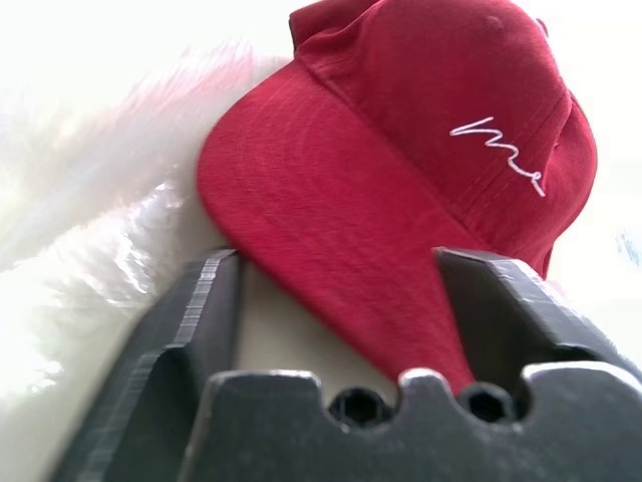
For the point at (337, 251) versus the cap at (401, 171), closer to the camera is the point at (337, 251).
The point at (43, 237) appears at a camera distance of 9.3 centimeters.
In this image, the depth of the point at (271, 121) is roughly 12.8 centimeters.
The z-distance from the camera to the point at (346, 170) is 12.8 centimeters.
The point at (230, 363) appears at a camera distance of 8.2 centimeters.
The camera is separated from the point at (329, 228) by 11.5 centimeters.
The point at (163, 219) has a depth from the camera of 11.2 centimeters.
